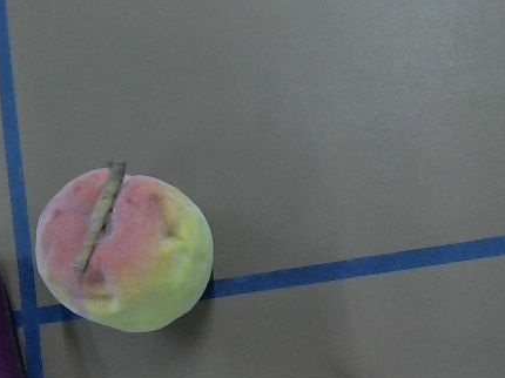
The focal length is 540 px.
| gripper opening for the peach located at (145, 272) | 85 millimeters. |
